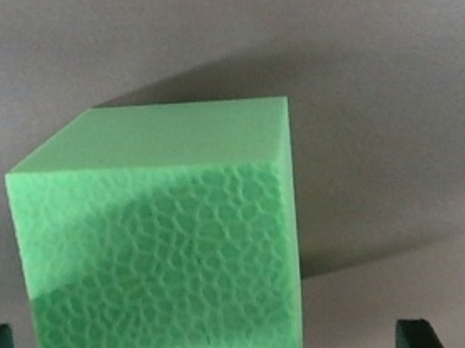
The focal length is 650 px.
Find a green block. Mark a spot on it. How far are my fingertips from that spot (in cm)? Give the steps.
Where the fingertips would meet: pixel (207, 330), depth ≈ 16.4 cm
Green block: pixel (154, 209), depth ≈ 13.8 cm
Ahead = object depth − fingertip depth = 13.8 − 16.4 = -2.6 cm
Right of the fingertips ≈ -0.9 cm
Down from the fingertips ≈ -3.5 cm
Straight-line distance = √(ahead² + right² + down²) = √((-2.6)² + (-0.9)² + (-3.5)²) = 4.5 cm
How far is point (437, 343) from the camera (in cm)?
13.4
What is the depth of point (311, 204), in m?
0.196
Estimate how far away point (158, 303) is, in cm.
14.2
